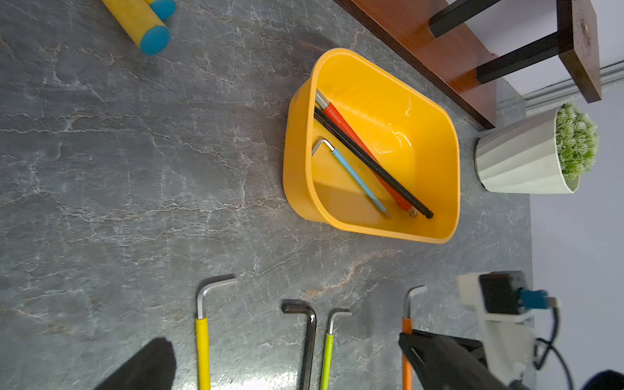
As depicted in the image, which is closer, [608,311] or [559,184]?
[559,184]

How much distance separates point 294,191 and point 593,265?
71.6 cm

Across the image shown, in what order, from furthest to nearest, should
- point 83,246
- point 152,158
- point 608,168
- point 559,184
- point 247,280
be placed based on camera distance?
point 608,168 > point 559,184 > point 247,280 > point 152,158 > point 83,246

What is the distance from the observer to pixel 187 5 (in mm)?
237

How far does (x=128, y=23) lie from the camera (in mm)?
183

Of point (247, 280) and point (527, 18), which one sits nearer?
point (247, 280)

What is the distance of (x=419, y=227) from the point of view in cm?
36.9

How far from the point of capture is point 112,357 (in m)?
0.18

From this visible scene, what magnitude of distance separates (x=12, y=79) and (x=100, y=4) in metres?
0.08

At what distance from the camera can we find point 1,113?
0.524 feet

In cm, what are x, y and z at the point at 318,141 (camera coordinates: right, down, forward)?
(0.6, -5.6, 30.6)

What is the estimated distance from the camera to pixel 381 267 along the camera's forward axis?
35.4 centimetres

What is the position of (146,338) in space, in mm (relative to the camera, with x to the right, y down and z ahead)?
(-127, 103, 194)

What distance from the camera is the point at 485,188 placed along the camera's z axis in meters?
0.55

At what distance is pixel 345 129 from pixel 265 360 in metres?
0.25

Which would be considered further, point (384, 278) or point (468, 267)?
point (468, 267)

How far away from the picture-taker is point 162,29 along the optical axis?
19.0cm

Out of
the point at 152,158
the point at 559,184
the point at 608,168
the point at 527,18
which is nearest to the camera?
the point at 152,158

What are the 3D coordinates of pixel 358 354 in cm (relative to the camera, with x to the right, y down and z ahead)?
(5.4, 17.7, 31.7)

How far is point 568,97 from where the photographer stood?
70.7 cm

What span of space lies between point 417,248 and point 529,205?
46.9 cm

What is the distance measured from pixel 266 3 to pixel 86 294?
301 millimetres

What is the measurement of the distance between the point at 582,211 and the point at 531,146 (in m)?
0.32
